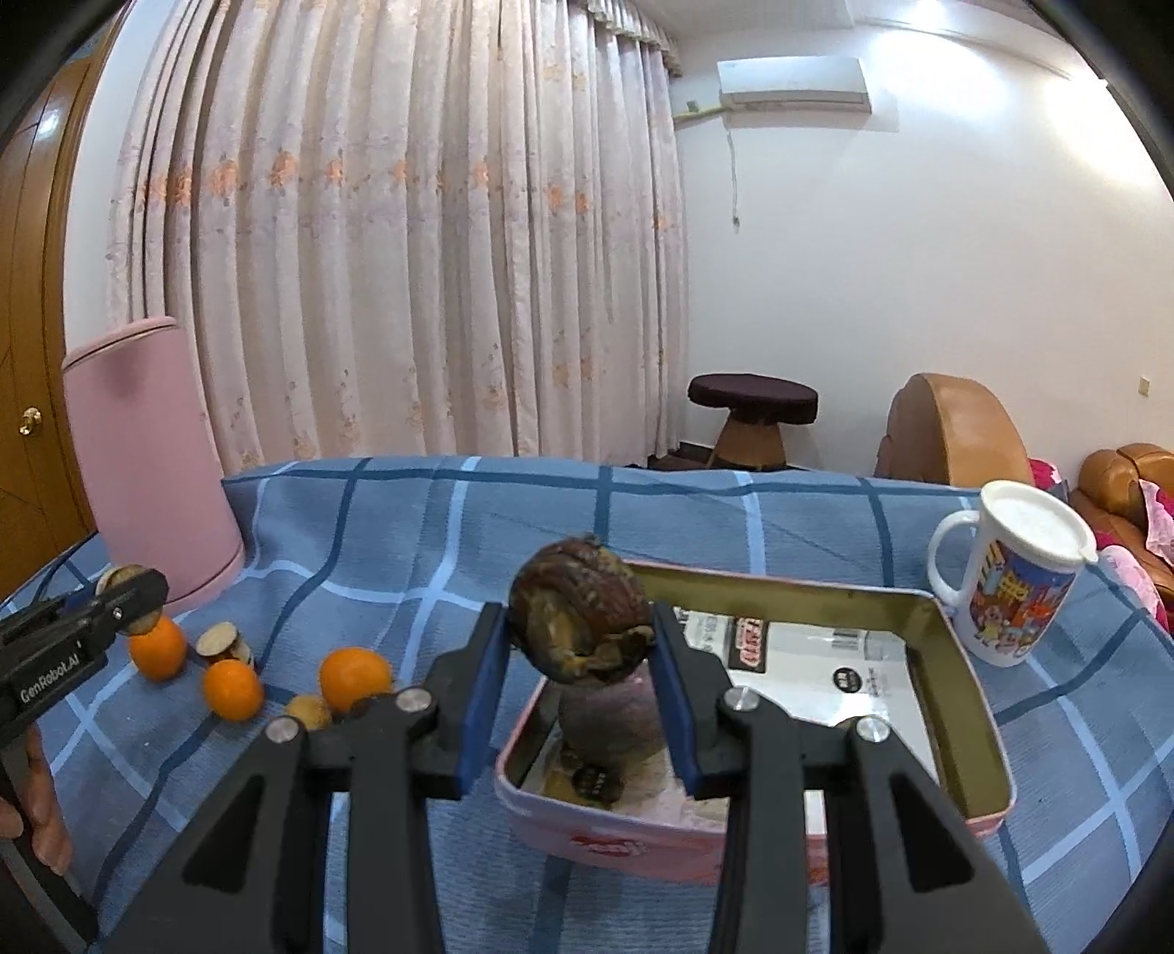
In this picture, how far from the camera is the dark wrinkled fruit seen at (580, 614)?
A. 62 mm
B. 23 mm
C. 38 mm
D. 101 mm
D. 101 mm
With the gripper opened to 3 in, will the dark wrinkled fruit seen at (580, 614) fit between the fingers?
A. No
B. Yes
B. Yes
